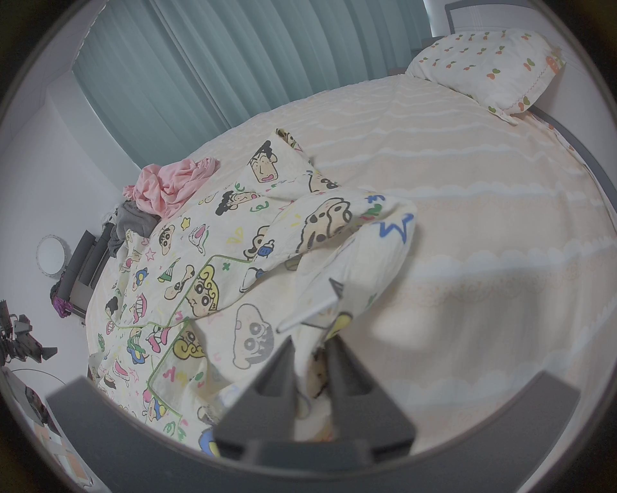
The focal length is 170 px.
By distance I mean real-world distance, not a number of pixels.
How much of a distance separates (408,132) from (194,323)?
355 millimetres

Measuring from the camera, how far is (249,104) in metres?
1.033

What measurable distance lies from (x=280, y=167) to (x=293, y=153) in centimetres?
2.2

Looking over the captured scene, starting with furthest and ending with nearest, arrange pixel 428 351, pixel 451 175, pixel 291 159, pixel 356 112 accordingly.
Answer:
pixel 356 112, pixel 291 159, pixel 451 175, pixel 428 351

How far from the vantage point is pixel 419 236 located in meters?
0.109

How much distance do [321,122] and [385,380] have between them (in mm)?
433

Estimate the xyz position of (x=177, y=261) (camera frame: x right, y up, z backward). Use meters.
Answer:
(-0.176, -0.019, -0.189)

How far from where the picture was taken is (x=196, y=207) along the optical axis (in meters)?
0.239

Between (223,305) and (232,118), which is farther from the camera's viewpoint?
(232,118)

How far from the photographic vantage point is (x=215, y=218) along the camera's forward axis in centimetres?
19.3

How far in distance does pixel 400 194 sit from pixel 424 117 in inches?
8.84

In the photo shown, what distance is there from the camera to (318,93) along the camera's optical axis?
698mm

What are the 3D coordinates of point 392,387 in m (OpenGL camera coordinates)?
(0.046, -0.077, -0.068)

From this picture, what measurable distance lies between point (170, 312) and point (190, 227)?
13.1 cm

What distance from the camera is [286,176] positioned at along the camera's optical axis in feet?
0.586

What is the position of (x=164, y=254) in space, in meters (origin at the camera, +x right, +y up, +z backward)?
(-0.233, -0.011, -0.218)

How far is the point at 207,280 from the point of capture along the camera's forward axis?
0.462 ft

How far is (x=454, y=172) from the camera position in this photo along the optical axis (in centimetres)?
12.7

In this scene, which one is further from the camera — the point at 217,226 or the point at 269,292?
the point at 217,226

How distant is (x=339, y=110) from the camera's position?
0.342 metres

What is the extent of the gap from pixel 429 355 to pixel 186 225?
0.324m

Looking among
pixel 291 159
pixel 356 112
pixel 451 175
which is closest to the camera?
pixel 451 175
